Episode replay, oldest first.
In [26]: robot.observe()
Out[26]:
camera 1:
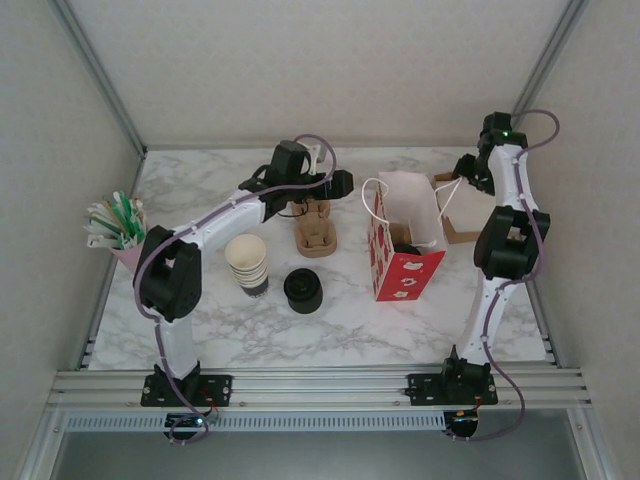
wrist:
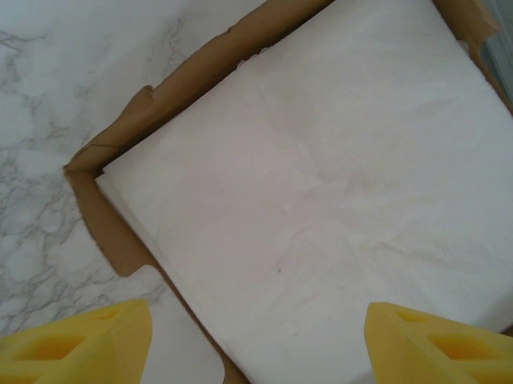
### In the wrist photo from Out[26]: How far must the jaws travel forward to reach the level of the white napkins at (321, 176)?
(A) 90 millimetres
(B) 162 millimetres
A

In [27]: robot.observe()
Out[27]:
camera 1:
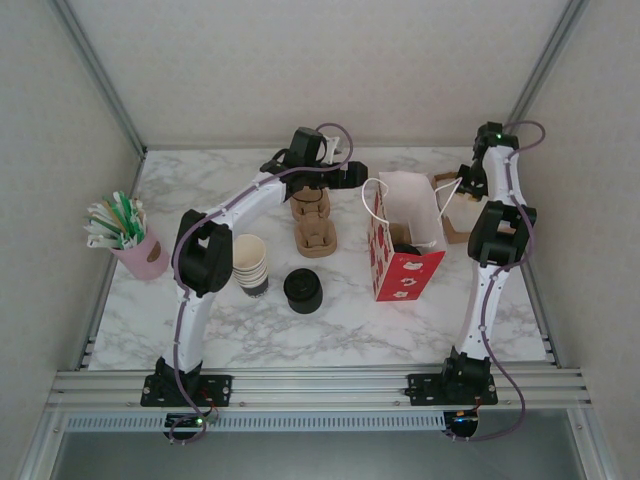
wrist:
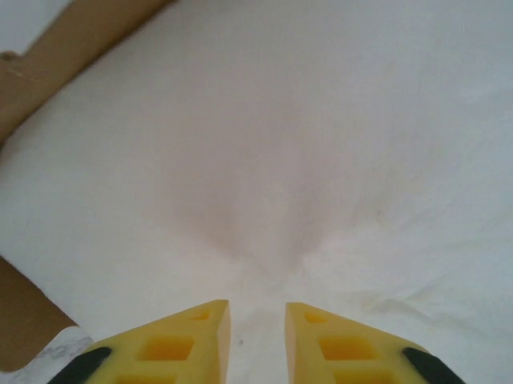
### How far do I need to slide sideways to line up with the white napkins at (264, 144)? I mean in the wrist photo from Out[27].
right 2 millimetres

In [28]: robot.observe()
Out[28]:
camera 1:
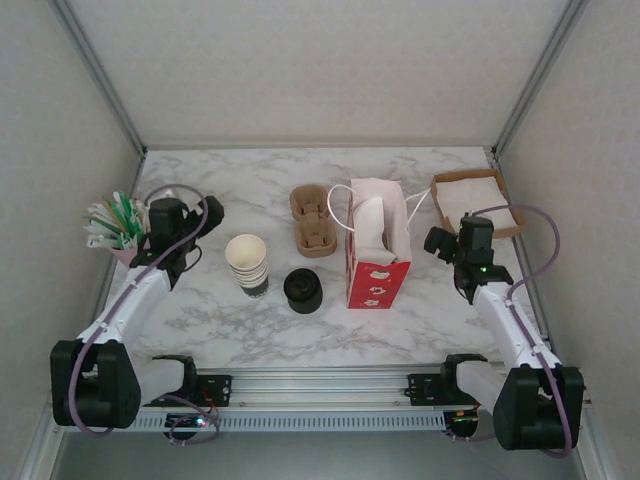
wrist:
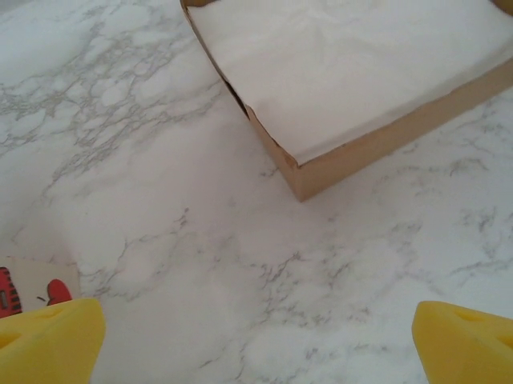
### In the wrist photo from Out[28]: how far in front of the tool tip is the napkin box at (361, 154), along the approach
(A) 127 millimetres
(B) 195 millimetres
A

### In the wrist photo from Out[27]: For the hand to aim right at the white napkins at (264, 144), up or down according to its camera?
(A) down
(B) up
B

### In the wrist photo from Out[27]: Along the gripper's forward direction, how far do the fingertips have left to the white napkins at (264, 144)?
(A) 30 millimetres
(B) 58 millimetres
A

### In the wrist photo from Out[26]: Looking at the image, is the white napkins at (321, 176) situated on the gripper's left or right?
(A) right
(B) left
A

